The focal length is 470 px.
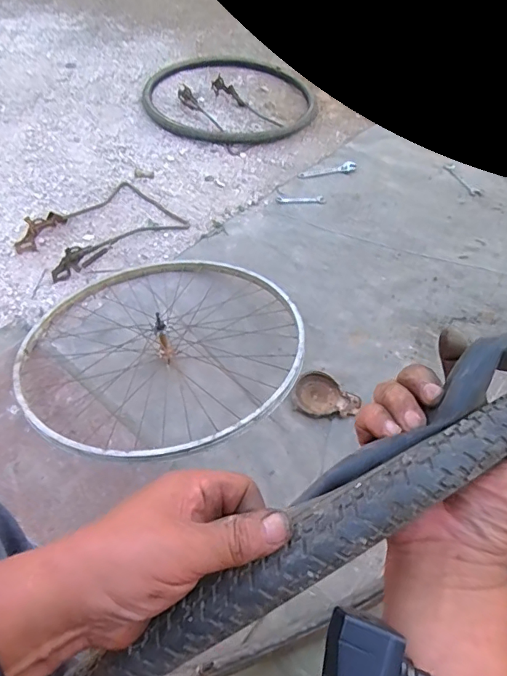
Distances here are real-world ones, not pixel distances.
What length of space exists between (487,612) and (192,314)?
2.935 ft

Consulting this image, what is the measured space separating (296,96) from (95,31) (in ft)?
2.692

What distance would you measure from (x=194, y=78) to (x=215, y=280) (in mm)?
966

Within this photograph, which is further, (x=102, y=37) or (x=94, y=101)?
(x=102, y=37)

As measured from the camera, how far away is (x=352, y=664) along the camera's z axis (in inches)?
8.71

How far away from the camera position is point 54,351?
1.043 metres

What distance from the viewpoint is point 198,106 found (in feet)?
5.267

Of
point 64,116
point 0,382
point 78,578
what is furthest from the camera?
point 64,116

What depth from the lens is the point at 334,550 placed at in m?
0.243

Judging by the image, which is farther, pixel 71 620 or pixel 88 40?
pixel 88 40

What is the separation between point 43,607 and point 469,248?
1349mm

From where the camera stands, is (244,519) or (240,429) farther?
(240,429)

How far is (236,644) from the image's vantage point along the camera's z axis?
2.421 feet

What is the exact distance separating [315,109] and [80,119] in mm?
791

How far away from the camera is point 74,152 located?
143.7 cm

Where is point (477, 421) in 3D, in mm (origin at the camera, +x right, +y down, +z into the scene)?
(128, 48, 270)

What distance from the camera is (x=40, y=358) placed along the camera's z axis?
1.012m

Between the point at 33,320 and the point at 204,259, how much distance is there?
0.442 m

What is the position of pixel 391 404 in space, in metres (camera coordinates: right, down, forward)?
(0.089, 0.043, 0.306)

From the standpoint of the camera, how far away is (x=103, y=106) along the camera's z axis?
1.582 meters

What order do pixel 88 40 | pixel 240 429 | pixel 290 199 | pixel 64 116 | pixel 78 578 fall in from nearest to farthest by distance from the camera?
pixel 78 578
pixel 240 429
pixel 290 199
pixel 64 116
pixel 88 40

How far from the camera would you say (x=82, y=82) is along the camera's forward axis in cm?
162.4

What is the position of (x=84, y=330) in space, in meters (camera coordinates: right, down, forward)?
(-0.384, -0.017, 1.077)
